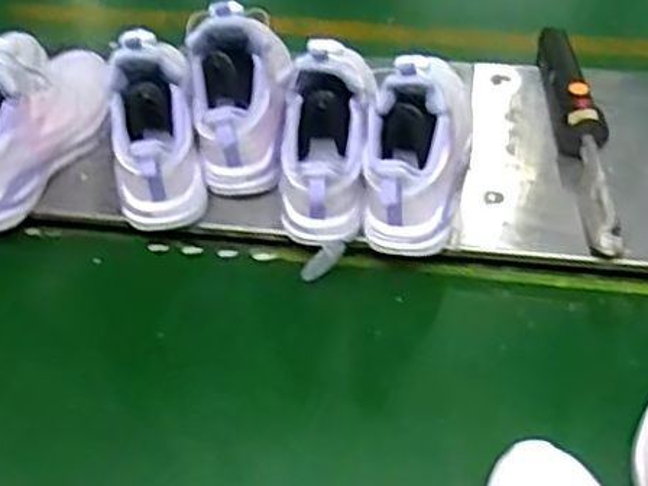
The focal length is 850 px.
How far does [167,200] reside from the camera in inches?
27.79

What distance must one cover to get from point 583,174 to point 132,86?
39.2cm

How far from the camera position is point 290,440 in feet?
2.103

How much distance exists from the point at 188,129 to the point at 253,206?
0.297 ft

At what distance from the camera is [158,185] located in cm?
70.2

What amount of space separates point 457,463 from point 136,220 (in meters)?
0.333

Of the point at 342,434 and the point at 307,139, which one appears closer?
the point at 342,434

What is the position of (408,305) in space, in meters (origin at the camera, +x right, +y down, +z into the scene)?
(0.071, 0.053, 0.708)

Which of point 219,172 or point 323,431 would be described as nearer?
point 323,431

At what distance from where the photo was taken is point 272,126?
0.725 meters

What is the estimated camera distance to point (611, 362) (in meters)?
0.665

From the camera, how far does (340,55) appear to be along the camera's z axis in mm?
683

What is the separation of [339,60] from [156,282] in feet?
0.815

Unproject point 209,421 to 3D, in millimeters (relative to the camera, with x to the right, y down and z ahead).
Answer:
(-89, 138, 653)

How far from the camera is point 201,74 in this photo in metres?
0.724

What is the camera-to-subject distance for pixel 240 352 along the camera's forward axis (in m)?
0.692

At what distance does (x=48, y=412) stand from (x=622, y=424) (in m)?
0.435

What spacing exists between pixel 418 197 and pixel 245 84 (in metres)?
0.195

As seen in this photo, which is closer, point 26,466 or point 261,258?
point 26,466

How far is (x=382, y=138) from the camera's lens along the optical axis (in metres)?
0.691

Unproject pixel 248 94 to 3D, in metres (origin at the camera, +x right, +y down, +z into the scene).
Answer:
(-0.067, -0.131, 0.746)
